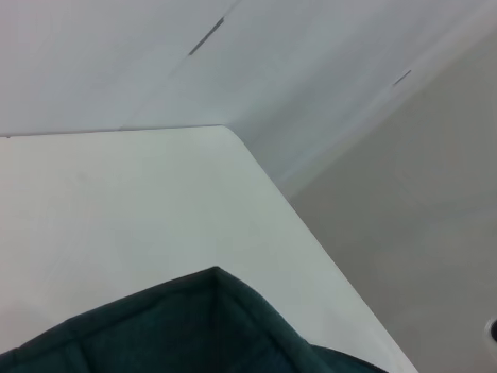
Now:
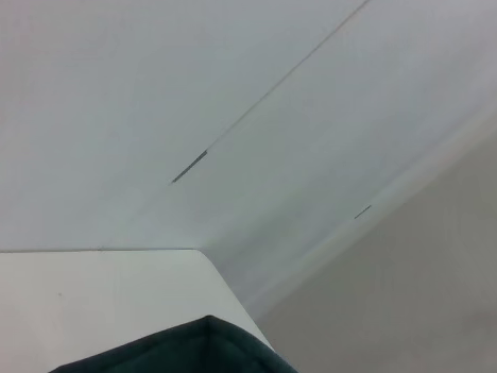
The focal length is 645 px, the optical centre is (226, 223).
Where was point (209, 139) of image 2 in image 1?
[224, 6]
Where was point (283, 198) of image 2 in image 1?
[311, 68]
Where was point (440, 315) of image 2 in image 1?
[481, 183]
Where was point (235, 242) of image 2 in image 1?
[263, 117]
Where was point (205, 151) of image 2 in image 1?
[221, 19]
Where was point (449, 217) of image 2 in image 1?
[495, 80]
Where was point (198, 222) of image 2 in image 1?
[220, 98]
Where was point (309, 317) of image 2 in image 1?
[345, 190]
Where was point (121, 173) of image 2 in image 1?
[131, 48]
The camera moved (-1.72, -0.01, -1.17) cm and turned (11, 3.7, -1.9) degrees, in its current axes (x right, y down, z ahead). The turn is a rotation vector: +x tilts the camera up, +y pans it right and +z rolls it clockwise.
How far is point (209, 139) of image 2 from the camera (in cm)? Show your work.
Match in image 1: (224, 6)
Lens distortion: small
With the camera's turn undone = (224, 6) rotated by (-11, -3.7, 1.9) degrees = (188, 136)
Shift in x = 188 - 209 = -21 px
Pixels from centre = 188 - 226 = -38 px
Depth = (focal length * move right - pixels from centre * move ahead) / shift = (645 * (-1.72) - (-38) * (-1.17)) / (-21) = (-1109.4 - 44.46) / (-21) = -1153.86 / (-21) = 54.9 cm
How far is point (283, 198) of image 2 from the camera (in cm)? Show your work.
Match in image 1: (311, 68)
Lens distortion: small
With the camera's turn undone = (311, 68) rotated by (-11, -3.7, 1.9) degrees = (270, 197)
Shift in x = 270 - 283 = -13 px
Pixels from centre = 270 - 226 = 44 px
Depth = (focal length * move right - pixels from centre * move ahead) / shift = (645 * (-1.72) - 44 * (-1.17)) / (-13) = (-1109.4 - (-51.48)) / (-13) = -1057.92 / (-13) = 81.4 cm
